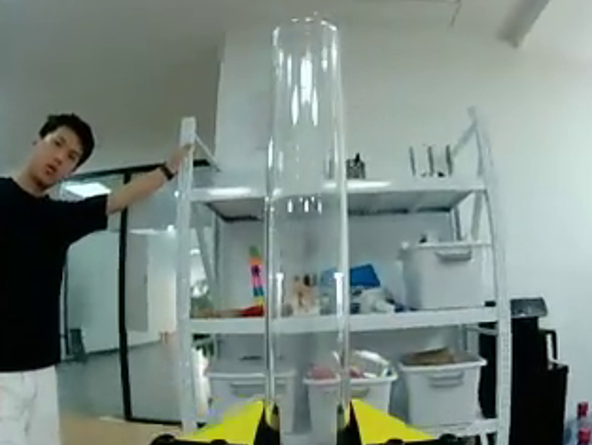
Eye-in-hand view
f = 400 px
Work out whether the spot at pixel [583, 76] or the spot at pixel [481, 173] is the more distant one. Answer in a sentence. When the spot at pixel [583, 76] and the spot at pixel [481, 173] are compared by camera distance, the farther is the spot at pixel [583, 76].
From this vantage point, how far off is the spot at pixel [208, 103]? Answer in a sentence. Judging by eye, the spot at pixel [208, 103] is 3.01 m from the camera.
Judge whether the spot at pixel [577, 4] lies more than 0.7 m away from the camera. yes
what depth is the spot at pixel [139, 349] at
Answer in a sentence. Judging by eye, the spot at pixel [139, 349] is 3.18 m from the camera.
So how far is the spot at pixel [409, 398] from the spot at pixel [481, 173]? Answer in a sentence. distance from the spot at pixel [409, 398] to the spot at pixel [481, 173] is roughly 0.85 m
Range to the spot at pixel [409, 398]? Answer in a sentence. The spot at pixel [409, 398] has a depth from the camera of 1.20 m.
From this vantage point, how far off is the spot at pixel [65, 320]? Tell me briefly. The depth of the spot at pixel [65, 320] is 3.32 m.
